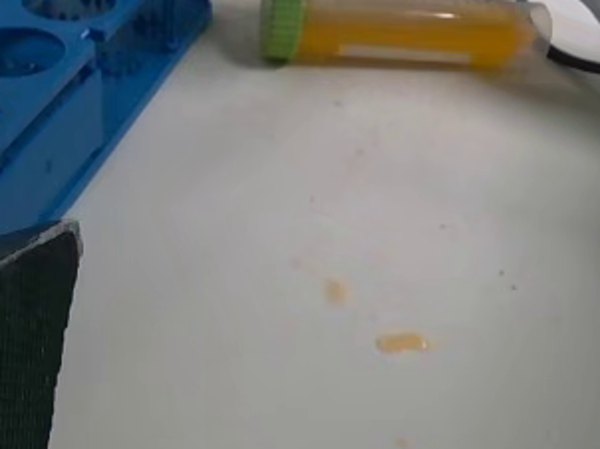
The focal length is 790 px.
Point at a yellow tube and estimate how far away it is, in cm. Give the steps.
Location: (406, 30)
Edges: (260, 17), (548, 27)
Size in pixels = √((548 − 260)² + (27 − 17)²) = 288 px
Real size ≈ 12.1 cm
Depth = focal length × real size / size in pixels = 790 × 12.1 / 288 = 33.2 cm
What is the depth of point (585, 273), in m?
0.235
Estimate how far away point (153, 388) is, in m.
0.184
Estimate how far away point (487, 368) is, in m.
0.202
